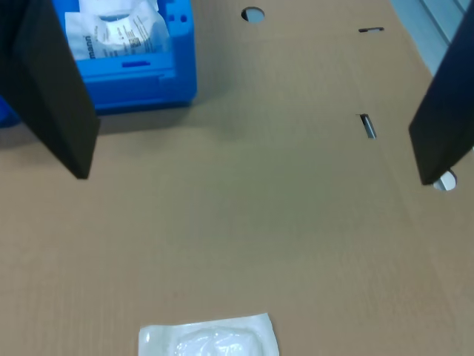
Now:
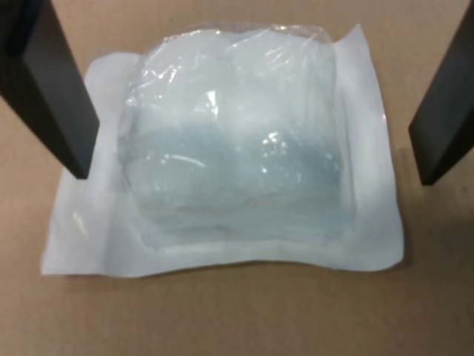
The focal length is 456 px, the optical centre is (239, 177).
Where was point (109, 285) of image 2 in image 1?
out of view
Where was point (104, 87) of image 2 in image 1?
[147, 342]
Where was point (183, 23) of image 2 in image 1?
[183, 296]
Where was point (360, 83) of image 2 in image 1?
[269, 342]
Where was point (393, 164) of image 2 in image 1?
out of view
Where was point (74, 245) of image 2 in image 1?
out of view
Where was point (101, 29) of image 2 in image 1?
[140, 298]
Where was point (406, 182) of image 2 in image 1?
out of view
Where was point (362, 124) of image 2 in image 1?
out of view
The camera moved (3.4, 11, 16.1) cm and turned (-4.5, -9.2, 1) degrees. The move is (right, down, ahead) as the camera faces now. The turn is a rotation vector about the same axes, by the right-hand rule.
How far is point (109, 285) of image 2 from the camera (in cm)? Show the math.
Same point in image 1: out of view, so can't triangulate
Estimated depth: about 11.6 cm
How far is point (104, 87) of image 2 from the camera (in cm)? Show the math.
Same point in image 1: (147, 342)
Lens distortion: small
Corrected for the turn = (147, 342) rotated by (4.5, 9.2, -1) degrees = (225, 301)
Parallax in y = 301 - 87 = 214 px
Pixels from centre = 301 - 177 = 124 px
Depth = (focal length * move down - pixels from centre * move ahead) / parallax = (456 * 11 - 124 * 16.1) / 214 = (5016 - 1996.4) / 214 = 3019.6 / 214 = 14.1 cm
